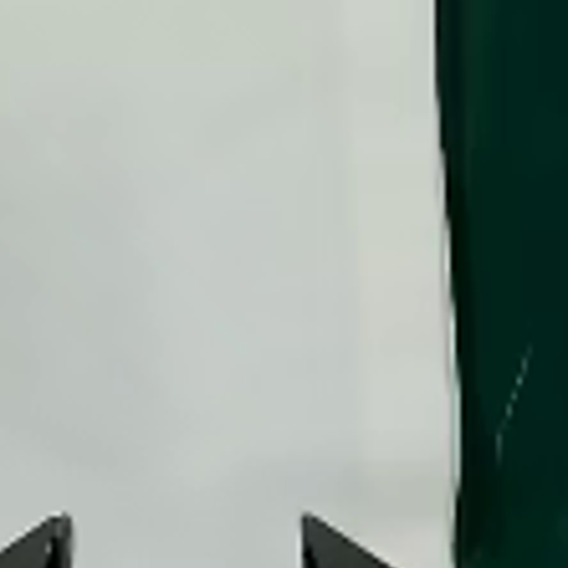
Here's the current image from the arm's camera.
**What is the distance between the spot at <232, 457> and the spot at <539, 207>, measured point to point? (Unit: inches) A rough figure will do. Number only.**
4

**distance the spot at <447, 125> and the spot at <437, 309>
(Unit: inches) A rough figure will do. Number only.**
2

**how about the spot at <534, 94>, is it farther than 6 in from the camera
(yes/no)**
Yes.

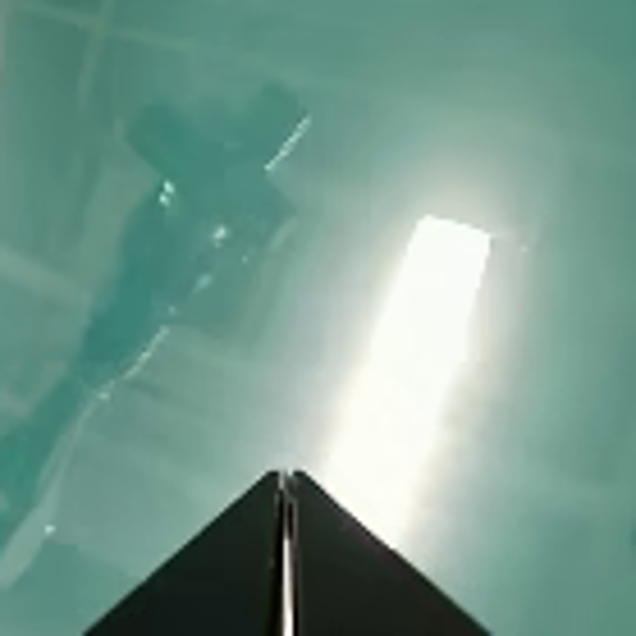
**What is the distance between the spot at <249, 624> and the spot at <514, 61>, measured point to point? (Unit: inches) A rough figure will do. Number only.**
11

**distance the spot at <606, 569> and the spot at <592, 267>
(Unit: inches) A rough figure will do. Number only.**
4

**how about the spot at <514, 61>, is it farther than 31 in from the camera
(yes/no)**
No.

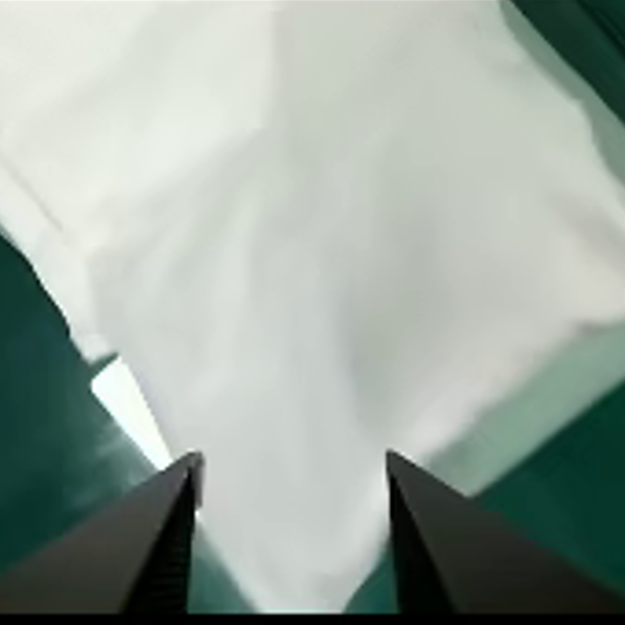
**What is the distance between the spot at <369, 82> and the spot at <586, 303>, measured point to point? (Unit: inches) A rough figure will do. Number only.**
4

**distance the spot at <450, 68> and the spot at <505, 380>
(Unit: inches) A rough figure will do. Number only.**
5

**how about the spot at <193, 31>, is it farther than 25 in from the camera
(yes/no)**
No.

